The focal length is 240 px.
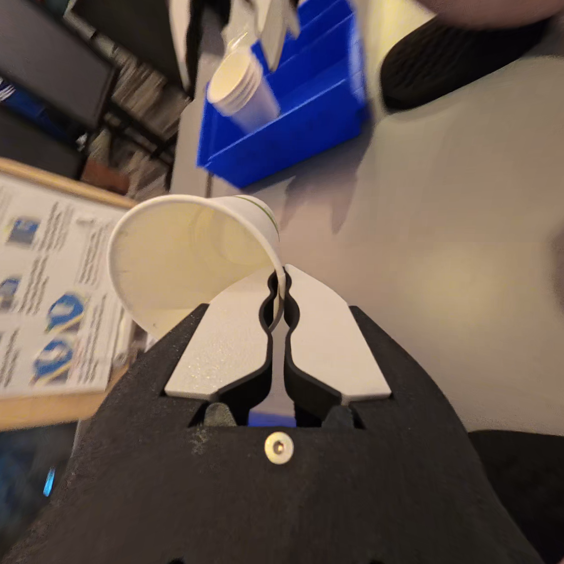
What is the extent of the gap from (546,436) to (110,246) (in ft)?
1.166

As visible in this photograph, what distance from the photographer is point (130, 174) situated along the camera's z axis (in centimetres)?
283.8

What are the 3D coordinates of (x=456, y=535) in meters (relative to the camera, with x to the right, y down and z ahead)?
(0.029, 0.042, 0.039)

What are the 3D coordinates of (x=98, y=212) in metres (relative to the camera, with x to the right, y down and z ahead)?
(-0.299, -0.113, 0.387)

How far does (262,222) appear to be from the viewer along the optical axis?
12.6 cm

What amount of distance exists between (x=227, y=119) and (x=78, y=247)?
39.1 cm

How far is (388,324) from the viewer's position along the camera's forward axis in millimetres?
297

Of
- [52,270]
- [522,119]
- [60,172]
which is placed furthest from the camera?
[60,172]

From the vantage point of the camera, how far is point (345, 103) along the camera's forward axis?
0.324 meters

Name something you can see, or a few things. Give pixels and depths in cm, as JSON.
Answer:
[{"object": "blue bin", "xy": [283, 152], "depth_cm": 41.1}, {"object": "grey table", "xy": [442, 244], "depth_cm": 28.6}]

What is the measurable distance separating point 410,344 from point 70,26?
1156 mm

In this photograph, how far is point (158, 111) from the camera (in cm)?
278.9

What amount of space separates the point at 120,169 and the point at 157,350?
3919mm

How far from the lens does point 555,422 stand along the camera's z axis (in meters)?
0.207

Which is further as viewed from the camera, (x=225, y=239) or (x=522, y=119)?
(x=522, y=119)

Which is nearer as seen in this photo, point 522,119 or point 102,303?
point 522,119

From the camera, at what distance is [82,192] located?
1.252ft

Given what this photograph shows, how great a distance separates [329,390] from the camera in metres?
0.065
